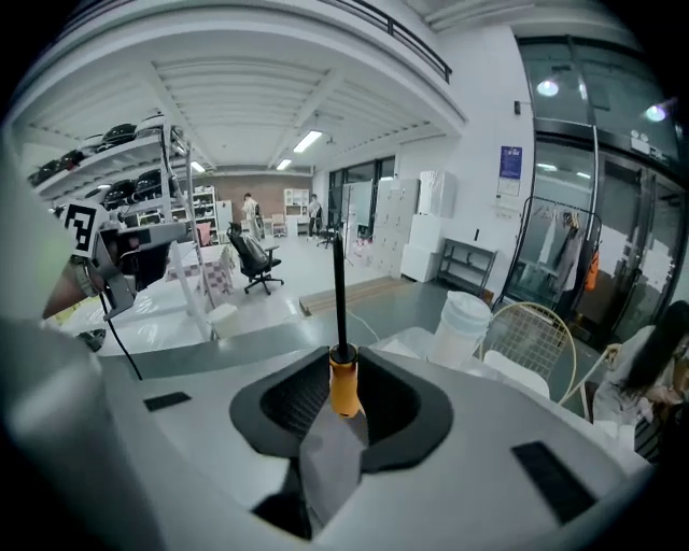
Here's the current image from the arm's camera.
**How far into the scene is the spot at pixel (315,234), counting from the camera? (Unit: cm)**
597.8 centimeters.

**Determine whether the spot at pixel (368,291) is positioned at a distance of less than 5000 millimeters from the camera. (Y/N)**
Y.

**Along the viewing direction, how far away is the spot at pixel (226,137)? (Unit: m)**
2.419 meters.

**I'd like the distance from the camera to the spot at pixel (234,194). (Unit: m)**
4.929 meters.

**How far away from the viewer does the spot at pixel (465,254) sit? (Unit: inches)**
82.3 inches.

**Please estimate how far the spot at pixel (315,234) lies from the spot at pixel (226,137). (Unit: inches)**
161.9 inches.

